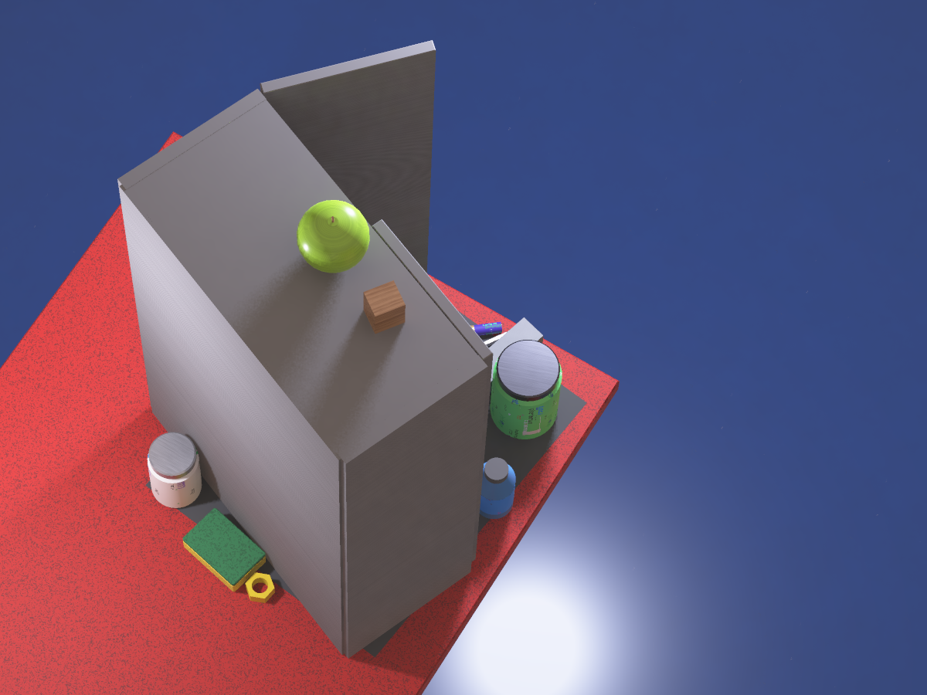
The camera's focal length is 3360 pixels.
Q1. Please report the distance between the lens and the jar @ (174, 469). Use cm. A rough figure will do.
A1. 415 centimetres

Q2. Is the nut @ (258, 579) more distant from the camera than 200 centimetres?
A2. yes

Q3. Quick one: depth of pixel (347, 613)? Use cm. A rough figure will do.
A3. 402 centimetres

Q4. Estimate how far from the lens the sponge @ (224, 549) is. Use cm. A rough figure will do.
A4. 420 centimetres

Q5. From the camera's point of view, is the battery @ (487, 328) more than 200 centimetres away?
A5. yes

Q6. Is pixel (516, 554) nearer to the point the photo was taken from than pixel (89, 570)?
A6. no

